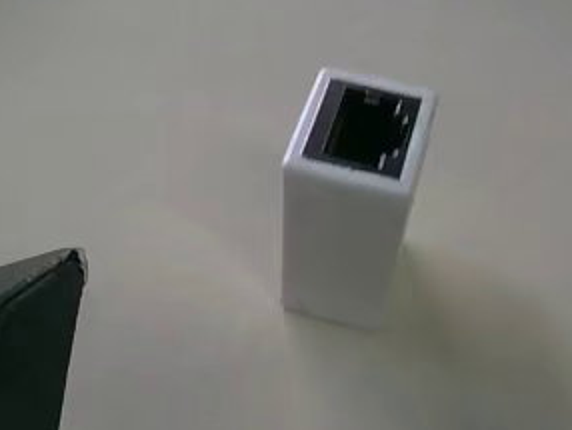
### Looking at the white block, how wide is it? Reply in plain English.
The width of the white block is 1.7 cm.

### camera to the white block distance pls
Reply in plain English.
From where the picture was taken, the white block is about 10.8 cm away.

